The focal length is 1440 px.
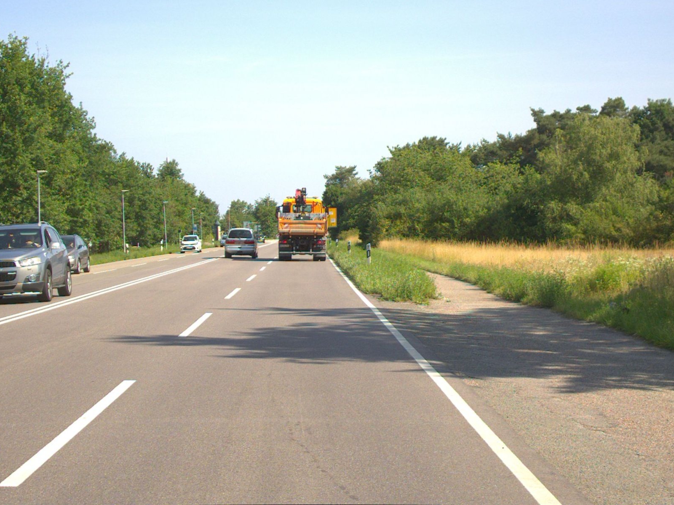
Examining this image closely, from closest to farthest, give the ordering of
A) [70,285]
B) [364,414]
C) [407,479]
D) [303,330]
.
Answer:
[407,479], [364,414], [303,330], [70,285]

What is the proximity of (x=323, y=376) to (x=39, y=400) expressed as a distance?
11.1 feet

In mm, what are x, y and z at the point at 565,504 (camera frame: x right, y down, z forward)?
(1274, 1402, 8095)

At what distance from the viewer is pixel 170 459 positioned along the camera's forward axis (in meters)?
9.65

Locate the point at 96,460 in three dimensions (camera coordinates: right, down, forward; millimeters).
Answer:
(-1603, 1376, 9602)

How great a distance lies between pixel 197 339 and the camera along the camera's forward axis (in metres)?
19.9

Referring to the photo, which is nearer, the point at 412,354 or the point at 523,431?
the point at 523,431

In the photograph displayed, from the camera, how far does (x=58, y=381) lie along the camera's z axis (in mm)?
14441

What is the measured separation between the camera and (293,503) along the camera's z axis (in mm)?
8160

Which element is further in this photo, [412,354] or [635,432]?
[412,354]

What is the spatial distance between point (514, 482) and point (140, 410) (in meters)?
4.24

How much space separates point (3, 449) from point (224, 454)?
155 centimetres

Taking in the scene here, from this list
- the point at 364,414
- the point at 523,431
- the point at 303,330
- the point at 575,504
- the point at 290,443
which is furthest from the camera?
the point at 303,330

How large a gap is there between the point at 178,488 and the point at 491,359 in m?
9.48

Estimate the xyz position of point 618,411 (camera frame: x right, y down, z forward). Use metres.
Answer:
(2.49, 1.40, 12.82)

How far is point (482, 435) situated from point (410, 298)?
2133 cm

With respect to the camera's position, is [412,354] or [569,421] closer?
[569,421]

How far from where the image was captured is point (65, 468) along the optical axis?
9.25 metres

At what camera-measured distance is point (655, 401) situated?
13.6m

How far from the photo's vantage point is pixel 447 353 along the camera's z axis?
18.3m

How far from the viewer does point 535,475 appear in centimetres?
913

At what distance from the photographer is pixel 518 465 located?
955cm

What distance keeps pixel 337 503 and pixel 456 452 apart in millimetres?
2193
